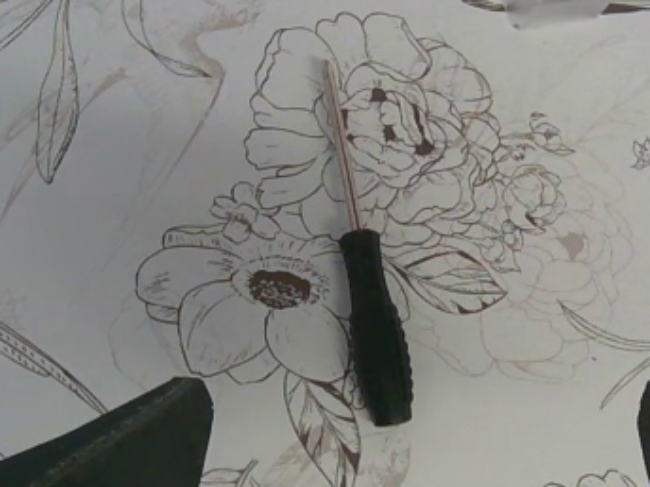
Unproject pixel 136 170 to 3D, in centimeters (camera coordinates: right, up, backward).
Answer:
(-6.7, 2.6, -28.5)

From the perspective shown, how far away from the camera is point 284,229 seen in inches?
11.39

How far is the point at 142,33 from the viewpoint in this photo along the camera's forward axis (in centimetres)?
30.0

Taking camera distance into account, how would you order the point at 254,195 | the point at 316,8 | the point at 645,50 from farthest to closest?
the point at 645,50 > the point at 316,8 > the point at 254,195

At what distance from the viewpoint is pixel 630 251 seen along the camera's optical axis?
1.044 ft

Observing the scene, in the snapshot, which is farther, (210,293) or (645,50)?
(645,50)

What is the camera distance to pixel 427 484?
0.272 metres

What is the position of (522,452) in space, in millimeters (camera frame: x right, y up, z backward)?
(79, -83, -283)

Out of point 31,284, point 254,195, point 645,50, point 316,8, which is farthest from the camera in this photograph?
point 645,50

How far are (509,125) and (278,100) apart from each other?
0.100 m

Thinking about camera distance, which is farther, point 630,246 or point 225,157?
point 630,246

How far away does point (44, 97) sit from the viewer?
28.6 cm

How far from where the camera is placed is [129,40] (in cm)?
29.8

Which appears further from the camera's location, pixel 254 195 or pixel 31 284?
pixel 254 195

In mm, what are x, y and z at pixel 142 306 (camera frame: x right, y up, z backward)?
(-63, -23, -271)

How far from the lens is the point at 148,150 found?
28.8 cm

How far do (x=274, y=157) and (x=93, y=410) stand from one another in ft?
0.374

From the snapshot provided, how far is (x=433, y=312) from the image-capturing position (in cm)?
29.2

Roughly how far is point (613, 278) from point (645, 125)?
0.263 feet

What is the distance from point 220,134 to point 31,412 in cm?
11.9

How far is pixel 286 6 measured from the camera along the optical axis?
0.316 m

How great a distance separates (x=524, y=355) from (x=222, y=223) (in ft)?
0.429

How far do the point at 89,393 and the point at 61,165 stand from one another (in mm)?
82
